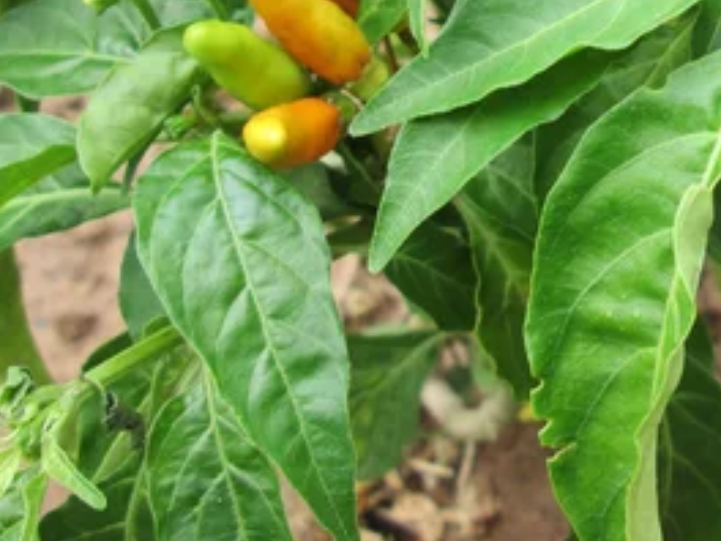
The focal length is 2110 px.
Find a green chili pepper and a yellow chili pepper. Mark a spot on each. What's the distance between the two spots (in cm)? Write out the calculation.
Green chili pepper: pixel (247, 64), depth ≈ 36.1 cm
Yellow chili pepper: pixel (304, 23), depth ≈ 36.7 cm
Difference across the image ≈ 1.1 cm
Depth difference = 36.7 − 36.1 = 0.6 cm
Straight-line distance = √(difference across the image² + depth difference²) = √(1.1² + 0.6²) = 1.3 cm
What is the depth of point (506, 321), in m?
0.411
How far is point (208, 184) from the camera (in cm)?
35.1
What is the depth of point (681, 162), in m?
0.336
